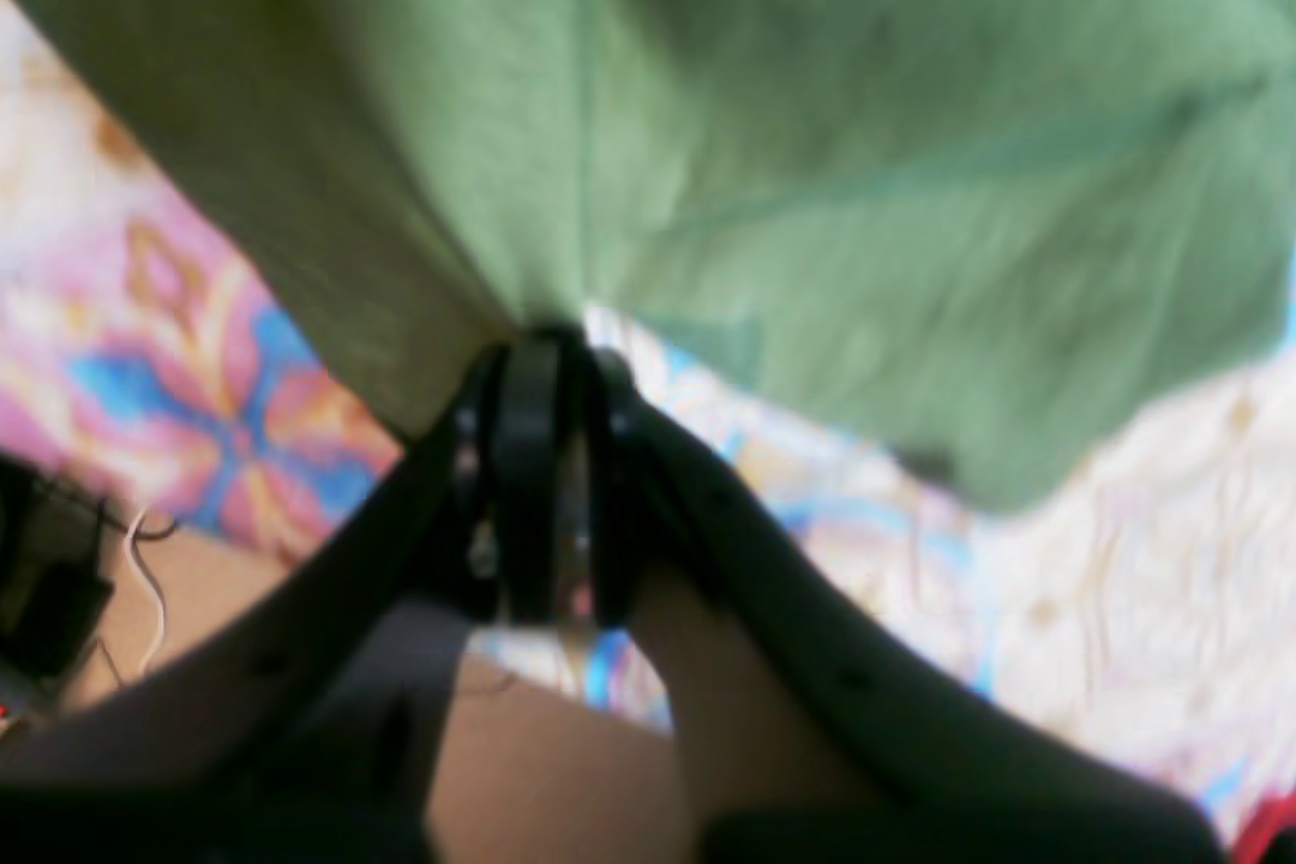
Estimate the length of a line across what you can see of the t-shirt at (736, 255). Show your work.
Physical size: about 17.1 cm
Edges: (247, 255), (1290, 255)
Size in the image = 1290 - 247 = 1043 px
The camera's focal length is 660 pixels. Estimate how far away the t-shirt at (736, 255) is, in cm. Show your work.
Distance from the camera = focal length * physical size / size in the image = 660 * 17.1 / 1043 = 10.8 cm
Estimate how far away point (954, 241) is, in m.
0.11
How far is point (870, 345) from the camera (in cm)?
11.2
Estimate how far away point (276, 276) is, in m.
0.10
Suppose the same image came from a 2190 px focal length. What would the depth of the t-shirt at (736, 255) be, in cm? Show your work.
Distance from the camera = focal length * physical size / size in the image = 2190 * 17.1 / 1043 = 35.9 cm
